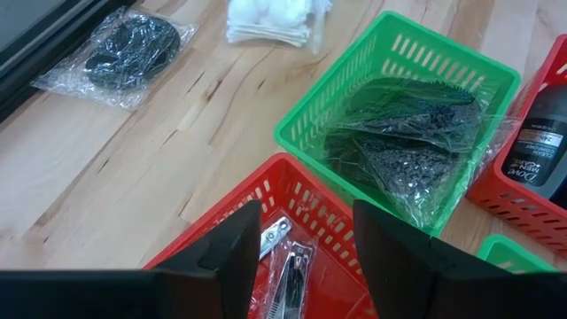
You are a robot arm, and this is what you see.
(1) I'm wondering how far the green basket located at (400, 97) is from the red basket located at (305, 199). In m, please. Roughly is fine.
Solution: It's about 0.10 m.
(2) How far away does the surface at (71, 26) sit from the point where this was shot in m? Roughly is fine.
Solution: 0.28 m from the camera.
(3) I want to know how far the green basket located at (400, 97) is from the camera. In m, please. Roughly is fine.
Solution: The green basket located at (400, 97) sits about 0.21 m away.
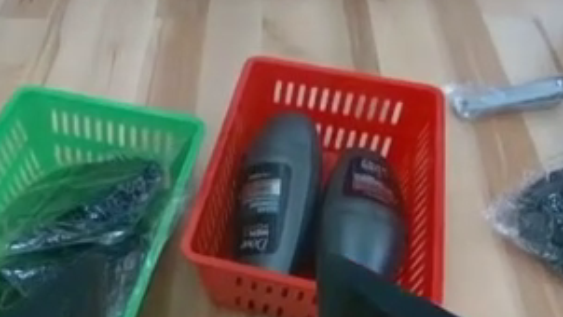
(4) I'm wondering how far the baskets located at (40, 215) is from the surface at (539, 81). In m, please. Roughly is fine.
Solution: It's about 0.35 m.
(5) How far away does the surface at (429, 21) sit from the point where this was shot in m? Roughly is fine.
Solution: 0.52 m from the camera.
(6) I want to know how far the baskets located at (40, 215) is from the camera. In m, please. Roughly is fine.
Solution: The baskets located at (40, 215) sits about 0.28 m away.
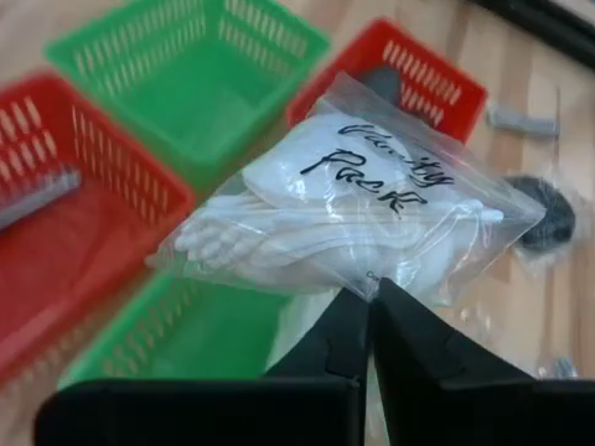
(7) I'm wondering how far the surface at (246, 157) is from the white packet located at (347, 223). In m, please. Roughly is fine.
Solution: It's about 0.21 m.
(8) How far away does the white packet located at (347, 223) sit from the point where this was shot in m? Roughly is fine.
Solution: 0.11 m from the camera.
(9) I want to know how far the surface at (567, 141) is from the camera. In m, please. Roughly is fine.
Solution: The surface at (567, 141) sits about 0.41 m away.
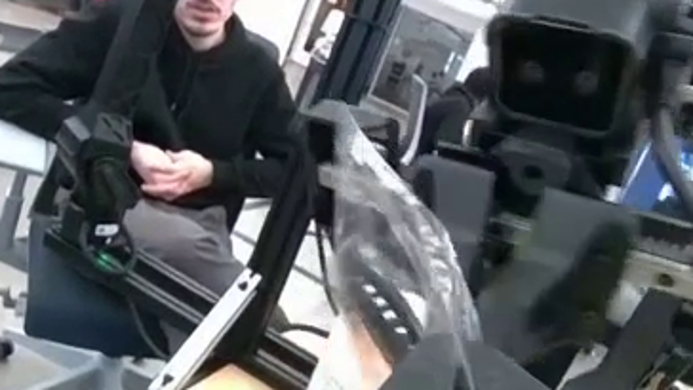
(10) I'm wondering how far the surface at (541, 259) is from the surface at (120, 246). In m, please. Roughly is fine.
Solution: It's about 0.67 m.
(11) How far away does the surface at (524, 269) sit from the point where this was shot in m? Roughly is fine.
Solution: 0.18 m from the camera.
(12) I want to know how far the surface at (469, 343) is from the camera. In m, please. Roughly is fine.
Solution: The surface at (469, 343) sits about 0.10 m away.
